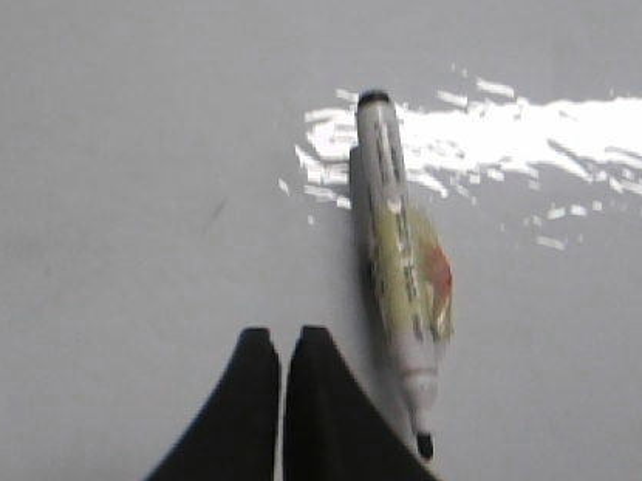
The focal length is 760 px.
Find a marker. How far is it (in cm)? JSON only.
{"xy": [412, 274], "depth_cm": 26.5}
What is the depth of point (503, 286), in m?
0.289
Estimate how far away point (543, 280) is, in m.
0.290
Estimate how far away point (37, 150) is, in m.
0.313
